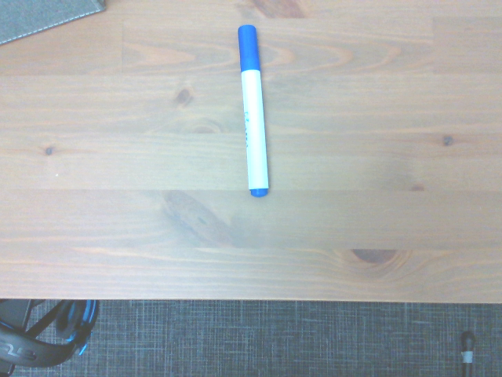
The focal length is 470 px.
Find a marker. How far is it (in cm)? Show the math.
Location: (252, 110)
Edge pixels: (248, 25), (259, 196)
Size in pixels = sqrt((259 - 248)^2 + (196 - 25)^2) = 171 px
Physical size ≈ 13.5 cm
Depth = focal length * physical size / size in pixels = 470 * 13.5 / 171 = 37.1 cm
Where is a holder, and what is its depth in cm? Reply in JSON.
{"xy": [47, 16], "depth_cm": 38.0}
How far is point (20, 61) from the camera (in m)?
0.392
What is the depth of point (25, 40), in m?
0.393
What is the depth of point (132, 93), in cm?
38.8
